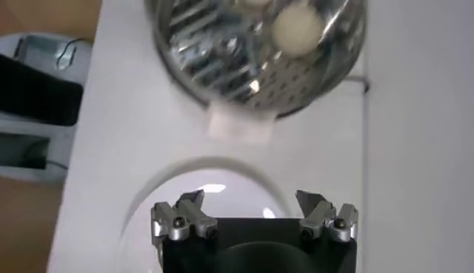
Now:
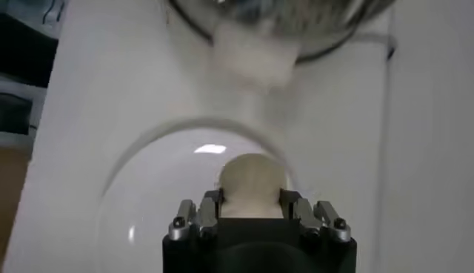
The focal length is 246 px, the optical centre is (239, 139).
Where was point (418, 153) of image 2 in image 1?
[397, 178]
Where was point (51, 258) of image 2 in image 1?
out of view
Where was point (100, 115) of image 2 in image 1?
[117, 163]
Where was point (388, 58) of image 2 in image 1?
[365, 93]
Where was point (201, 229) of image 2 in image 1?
on the gripper
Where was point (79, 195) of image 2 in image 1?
[102, 233]
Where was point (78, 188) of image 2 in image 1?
[101, 227]
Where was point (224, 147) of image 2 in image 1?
[224, 186]
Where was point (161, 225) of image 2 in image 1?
hidden
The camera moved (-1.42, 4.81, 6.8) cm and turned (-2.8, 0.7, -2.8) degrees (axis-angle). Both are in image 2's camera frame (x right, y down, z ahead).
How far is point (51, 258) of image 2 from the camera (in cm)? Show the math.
Same point in image 1: out of view, so can't triangulate
Depth ≈ 35.0 cm
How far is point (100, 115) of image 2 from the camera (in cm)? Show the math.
Same point in image 1: (117, 163)
Lens distortion: small
Corrected for the turn = (117, 163) rotated by (2.8, -0.7, 2.8) degrees = (113, 145)
Shift in y = 145 − 115 = 30 px
Pixels from centre = 145 − 139 = 6 px
Depth = (focal length × move down − pixels from centre × move ahead) ÷ shift = (246 × 4.81 − 6 × 6.8) ÷ 30 = (1183.26 − 40.8) ÷ 30 = 1142.46 ÷ 30 = 38.1 cm
